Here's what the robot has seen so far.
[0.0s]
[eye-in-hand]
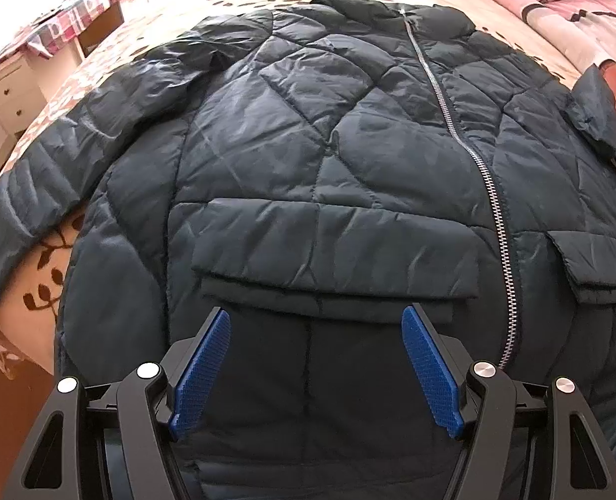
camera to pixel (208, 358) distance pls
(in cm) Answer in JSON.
{"estimate_cm": 9}

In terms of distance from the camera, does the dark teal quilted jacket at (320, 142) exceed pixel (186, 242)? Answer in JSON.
{"estimate": true}

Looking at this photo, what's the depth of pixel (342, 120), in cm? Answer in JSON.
{"estimate_cm": 19}

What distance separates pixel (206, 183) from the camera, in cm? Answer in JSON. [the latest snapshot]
{"estimate_cm": 16}

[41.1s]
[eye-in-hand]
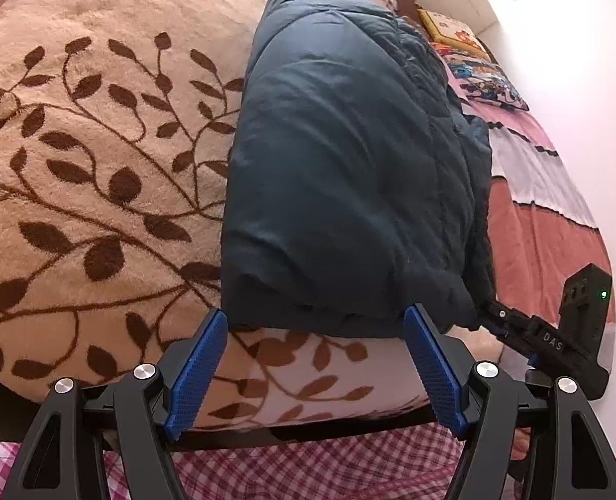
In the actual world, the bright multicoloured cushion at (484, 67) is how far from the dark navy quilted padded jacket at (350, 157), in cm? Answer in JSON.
{"estimate_cm": 128}

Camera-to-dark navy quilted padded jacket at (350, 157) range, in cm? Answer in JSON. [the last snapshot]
{"estimate_cm": 14}

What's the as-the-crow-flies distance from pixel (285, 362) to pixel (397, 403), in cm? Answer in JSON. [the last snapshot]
{"estimate_cm": 17}

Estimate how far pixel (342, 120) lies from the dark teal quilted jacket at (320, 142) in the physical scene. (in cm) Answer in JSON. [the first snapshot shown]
{"estimate_cm": 3}

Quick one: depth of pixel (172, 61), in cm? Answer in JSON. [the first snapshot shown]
{"estimate_cm": 21}

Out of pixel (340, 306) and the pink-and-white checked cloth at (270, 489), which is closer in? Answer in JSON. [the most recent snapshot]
{"estimate": "pixel (340, 306)"}

